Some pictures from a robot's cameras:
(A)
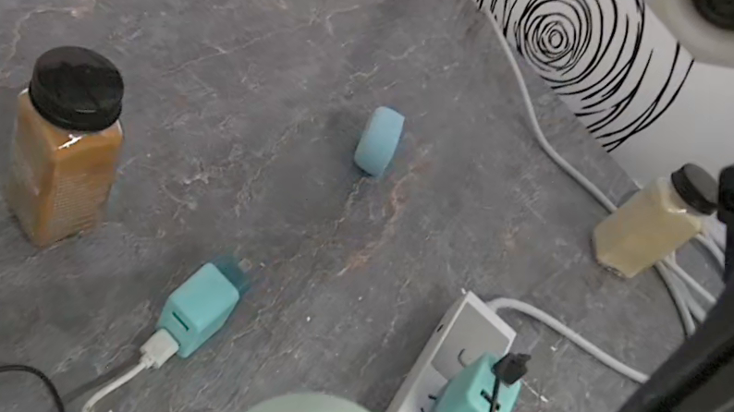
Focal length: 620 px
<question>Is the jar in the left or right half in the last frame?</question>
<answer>Left.</answer>
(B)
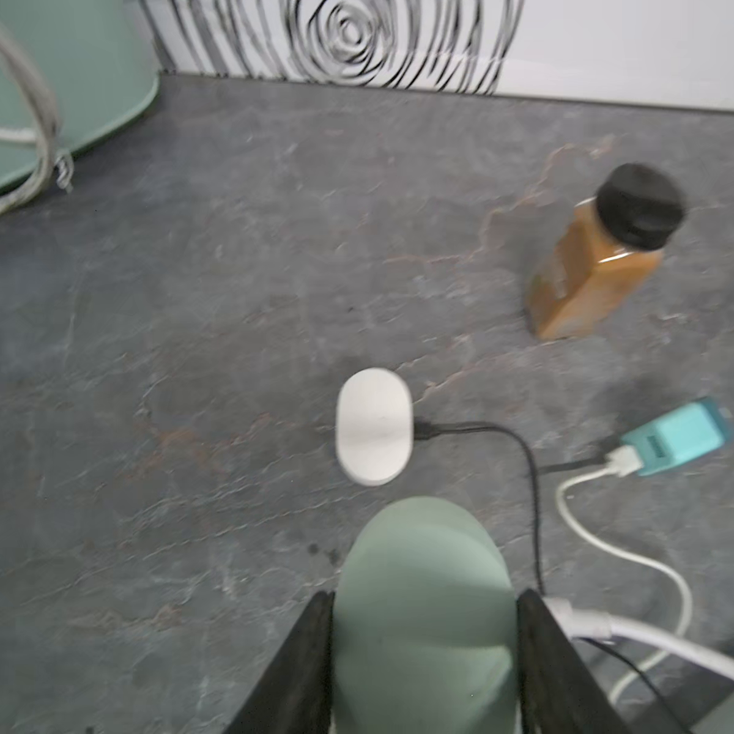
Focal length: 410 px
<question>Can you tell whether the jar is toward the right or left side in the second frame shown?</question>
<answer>Right.</answer>
